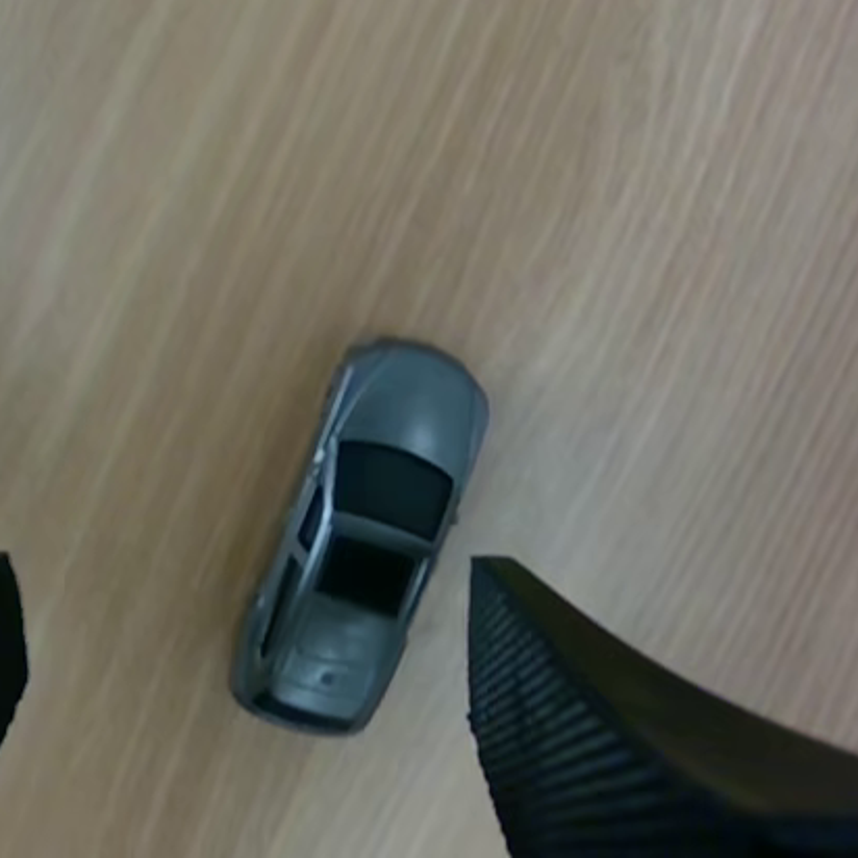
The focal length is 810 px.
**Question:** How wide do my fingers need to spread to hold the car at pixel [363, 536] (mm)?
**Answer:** Approximately 25 mm.

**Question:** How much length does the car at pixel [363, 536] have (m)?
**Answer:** Approximately 0.068 m.

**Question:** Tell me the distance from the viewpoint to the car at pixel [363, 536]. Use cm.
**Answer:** Somewhere near 13.2 cm.

